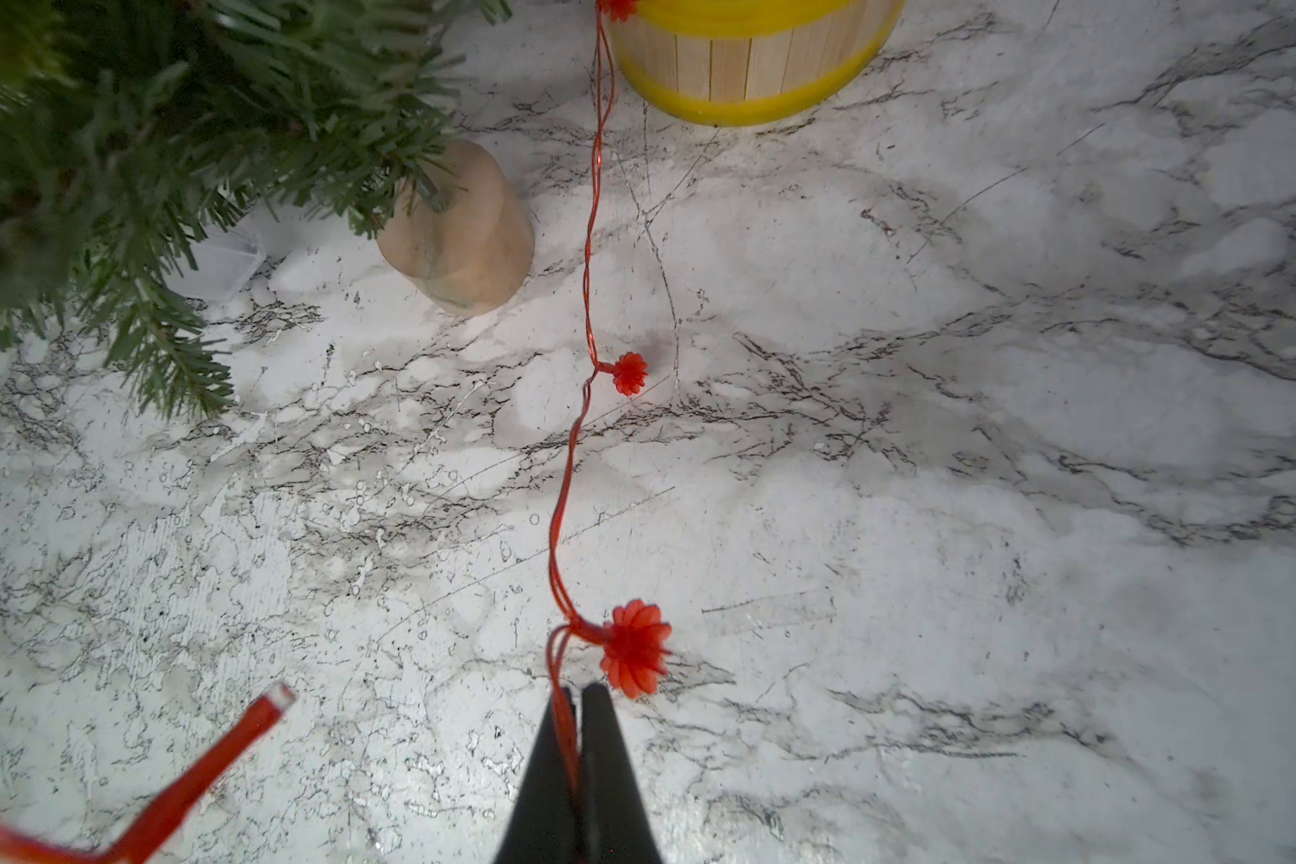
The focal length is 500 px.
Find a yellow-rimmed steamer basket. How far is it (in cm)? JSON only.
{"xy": [718, 60], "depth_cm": 24.2}
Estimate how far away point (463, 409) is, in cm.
28.9
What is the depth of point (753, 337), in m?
0.258
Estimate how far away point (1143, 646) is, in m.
0.202
